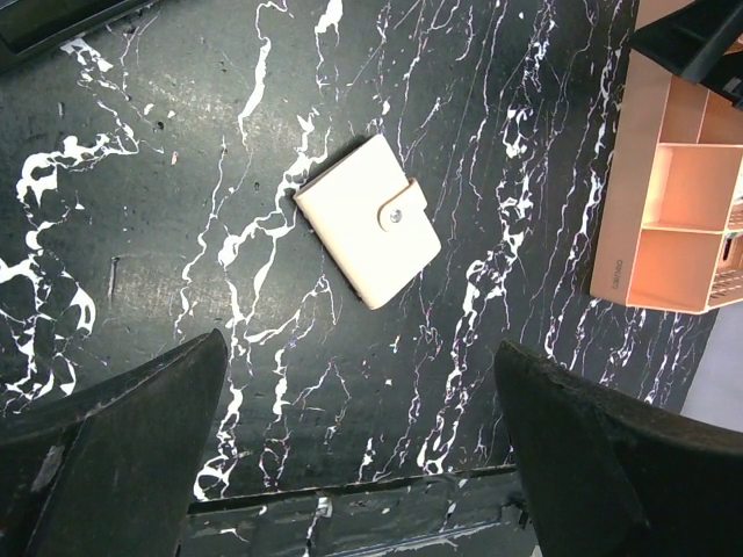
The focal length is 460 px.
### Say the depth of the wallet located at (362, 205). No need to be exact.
It's about 12 inches away.

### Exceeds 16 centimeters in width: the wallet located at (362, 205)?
No

